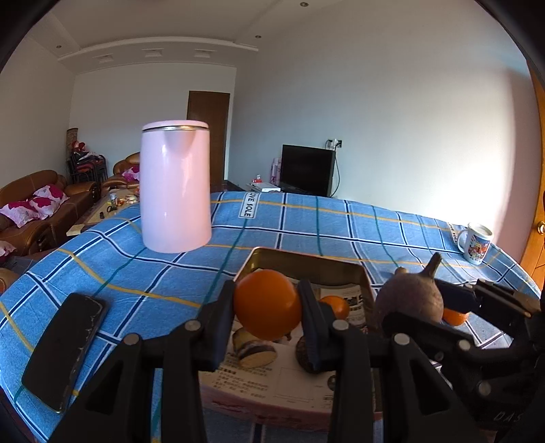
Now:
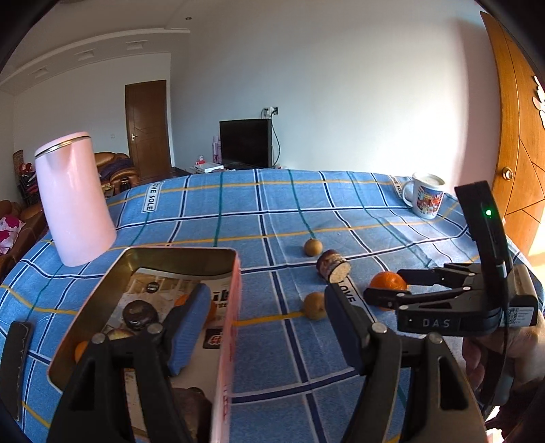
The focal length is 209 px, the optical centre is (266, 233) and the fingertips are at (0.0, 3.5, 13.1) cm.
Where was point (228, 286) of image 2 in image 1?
[355, 295]
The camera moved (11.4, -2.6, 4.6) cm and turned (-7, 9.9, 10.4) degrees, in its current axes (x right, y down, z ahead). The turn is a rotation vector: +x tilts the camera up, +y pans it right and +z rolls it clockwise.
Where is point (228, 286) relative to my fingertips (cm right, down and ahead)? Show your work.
In image 1: (355, 295)
Lens distortion: too large to triangulate
Depth ≈ 22.5 cm
Right of the camera ≈ -4.2 cm
Down from the camera ≈ 5.9 cm
From the fingertips = (right, down, depth) - fingertips = (-4.2, 5.9, 22.5) - (0.0, 3.5, 13.1) = (-4.2, 2.4, 9.4) cm
Between the fingers? no
